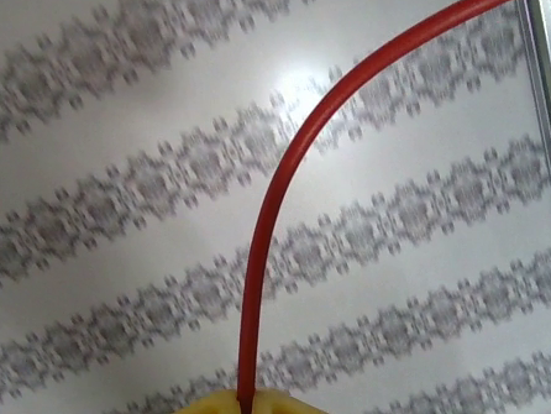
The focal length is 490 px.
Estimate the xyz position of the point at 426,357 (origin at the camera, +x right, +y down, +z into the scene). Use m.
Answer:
(0.179, 0.180, 0.582)

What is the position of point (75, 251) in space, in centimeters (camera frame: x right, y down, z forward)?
(-21.3, 4.7, 50.3)

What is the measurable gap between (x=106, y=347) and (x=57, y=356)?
2.36 inches

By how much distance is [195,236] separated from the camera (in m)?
0.51

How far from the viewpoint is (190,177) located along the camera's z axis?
0.49 metres

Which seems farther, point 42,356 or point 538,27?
point 42,356

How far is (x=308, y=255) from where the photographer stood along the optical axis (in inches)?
20.71

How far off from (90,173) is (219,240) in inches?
5.82

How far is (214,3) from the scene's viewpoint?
445mm

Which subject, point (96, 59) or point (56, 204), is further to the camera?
point (56, 204)

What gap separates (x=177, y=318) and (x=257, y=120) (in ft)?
0.78

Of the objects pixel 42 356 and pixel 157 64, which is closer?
pixel 157 64

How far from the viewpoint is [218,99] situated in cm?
47.0

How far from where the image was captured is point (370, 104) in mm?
484

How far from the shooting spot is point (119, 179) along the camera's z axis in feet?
1.59

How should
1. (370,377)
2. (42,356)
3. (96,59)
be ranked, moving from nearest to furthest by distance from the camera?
(96,59)
(42,356)
(370,377)

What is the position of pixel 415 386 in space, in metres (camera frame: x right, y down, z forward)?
(0.171, 0.219, 0.594)

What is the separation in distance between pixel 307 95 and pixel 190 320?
27.4cm

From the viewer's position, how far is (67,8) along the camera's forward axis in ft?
1.42

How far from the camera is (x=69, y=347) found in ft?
1.76

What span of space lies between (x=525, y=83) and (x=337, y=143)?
0.18 metres

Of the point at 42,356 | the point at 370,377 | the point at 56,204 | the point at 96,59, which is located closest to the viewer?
the point at 96,59

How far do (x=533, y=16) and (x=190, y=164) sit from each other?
0.34m
